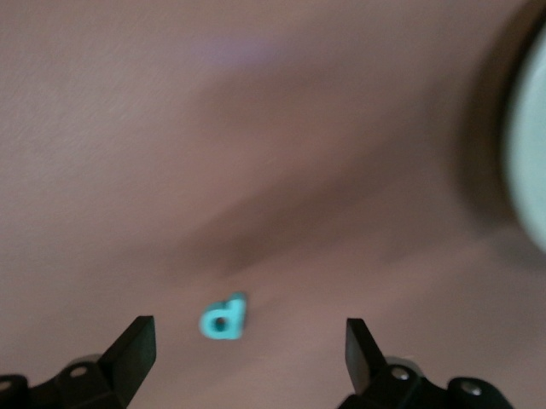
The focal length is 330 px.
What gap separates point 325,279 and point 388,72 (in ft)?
0.422

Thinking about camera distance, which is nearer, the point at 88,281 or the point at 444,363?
the point at 88,281

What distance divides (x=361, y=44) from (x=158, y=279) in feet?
0.583

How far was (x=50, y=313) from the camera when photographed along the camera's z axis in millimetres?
206

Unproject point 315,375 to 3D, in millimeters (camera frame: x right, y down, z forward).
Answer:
(30, 125, 242)

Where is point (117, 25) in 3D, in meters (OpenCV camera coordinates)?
(-0.076, -0.087, 0.157)

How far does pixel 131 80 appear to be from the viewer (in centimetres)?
16.6

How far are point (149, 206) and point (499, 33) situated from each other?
0.212m

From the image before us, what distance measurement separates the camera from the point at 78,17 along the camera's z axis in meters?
0.155

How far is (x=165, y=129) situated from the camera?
17.5cm

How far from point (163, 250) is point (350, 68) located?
14.8 cm

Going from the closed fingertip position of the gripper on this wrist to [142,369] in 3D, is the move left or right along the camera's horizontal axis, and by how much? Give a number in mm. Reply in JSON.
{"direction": "left", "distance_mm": 44}

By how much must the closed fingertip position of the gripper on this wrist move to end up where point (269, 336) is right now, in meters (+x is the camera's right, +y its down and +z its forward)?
(0.007, 0.030, 0.062)

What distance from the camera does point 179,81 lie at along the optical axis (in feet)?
0.551

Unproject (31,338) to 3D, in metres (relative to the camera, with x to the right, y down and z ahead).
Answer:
(-0.156, 0.086, 0.210)

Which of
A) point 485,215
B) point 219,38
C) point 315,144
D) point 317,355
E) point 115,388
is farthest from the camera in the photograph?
point 317,355

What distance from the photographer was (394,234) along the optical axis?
0.208 metres

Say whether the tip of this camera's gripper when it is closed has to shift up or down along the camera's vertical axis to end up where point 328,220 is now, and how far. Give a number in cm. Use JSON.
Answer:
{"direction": "up", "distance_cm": 5.1}

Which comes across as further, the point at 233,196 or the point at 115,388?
the point at 233,196

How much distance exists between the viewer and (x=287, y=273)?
0.211 metres

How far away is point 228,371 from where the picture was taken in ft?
0.766

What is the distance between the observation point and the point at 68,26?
0.511 feet

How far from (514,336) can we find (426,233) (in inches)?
4.79

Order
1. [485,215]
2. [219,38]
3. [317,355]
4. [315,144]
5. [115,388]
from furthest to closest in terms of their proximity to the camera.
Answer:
[317,355], [485,215], [315,144], [219,38], [115,388]

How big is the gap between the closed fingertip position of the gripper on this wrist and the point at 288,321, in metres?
0.066

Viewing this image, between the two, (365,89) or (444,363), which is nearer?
(365,89)
